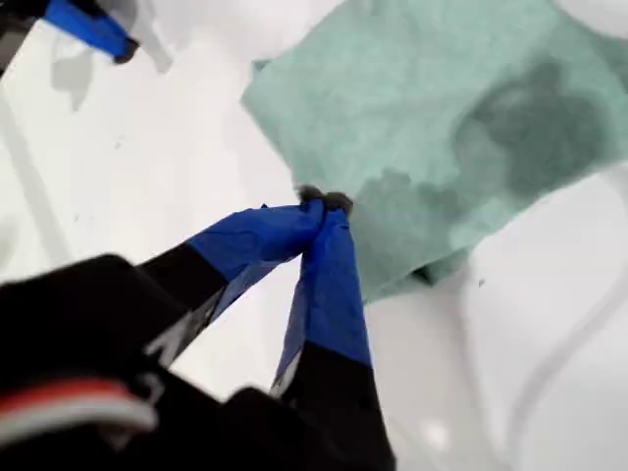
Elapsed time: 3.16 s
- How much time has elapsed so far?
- The elapsed time is 3.16 s.
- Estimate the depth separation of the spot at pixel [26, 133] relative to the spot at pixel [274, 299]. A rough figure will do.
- About 145 millimeters
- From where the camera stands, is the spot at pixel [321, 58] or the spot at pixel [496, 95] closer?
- The spot at pixel [496, 95]
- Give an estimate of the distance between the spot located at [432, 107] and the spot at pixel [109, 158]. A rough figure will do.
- About 277 millimeters
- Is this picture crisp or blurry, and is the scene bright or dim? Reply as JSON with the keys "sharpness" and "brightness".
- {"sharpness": "blurry", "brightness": "bright"}
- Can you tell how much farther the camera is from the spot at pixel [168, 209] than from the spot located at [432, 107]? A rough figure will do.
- About 102 millimeters
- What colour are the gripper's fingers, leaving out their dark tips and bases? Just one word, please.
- Blue
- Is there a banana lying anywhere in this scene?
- No, there is no banana in view.
